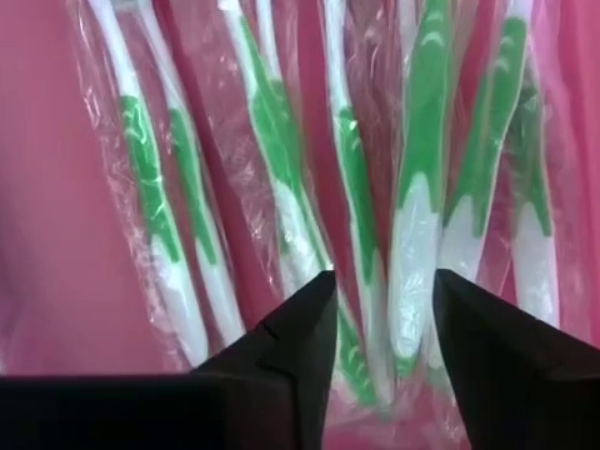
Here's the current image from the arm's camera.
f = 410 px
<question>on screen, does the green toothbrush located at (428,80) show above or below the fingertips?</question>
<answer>In the photo, the green toothbrush located at (428,80) is above the fingertips.</answer>
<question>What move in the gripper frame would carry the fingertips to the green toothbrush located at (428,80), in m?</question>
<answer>You'd move 0.010 metres to the right, 0.053 metres up and 0.026 metres forward.</answer>
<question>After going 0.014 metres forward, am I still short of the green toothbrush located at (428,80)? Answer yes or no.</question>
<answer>Yes.</answer>
